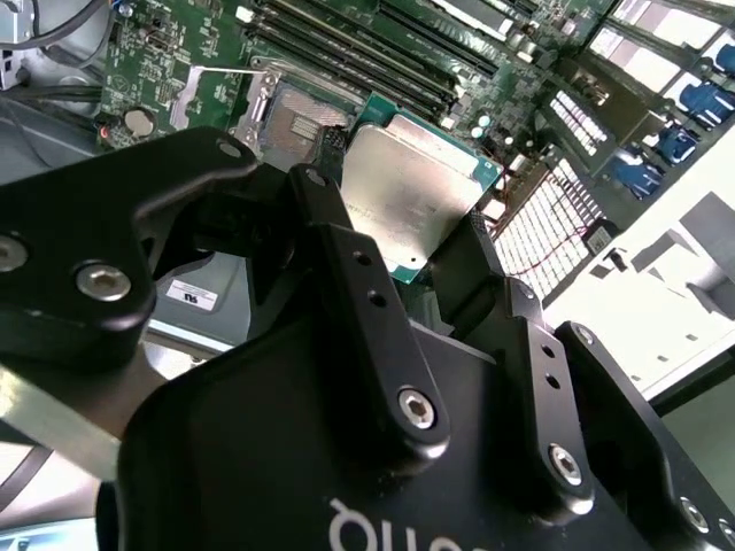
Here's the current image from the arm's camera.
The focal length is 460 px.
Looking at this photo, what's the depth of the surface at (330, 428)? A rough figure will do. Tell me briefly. Estimated at 68mm.
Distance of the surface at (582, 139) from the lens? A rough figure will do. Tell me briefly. Looks like 258mm.
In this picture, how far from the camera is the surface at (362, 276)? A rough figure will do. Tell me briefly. Close to 86mm.
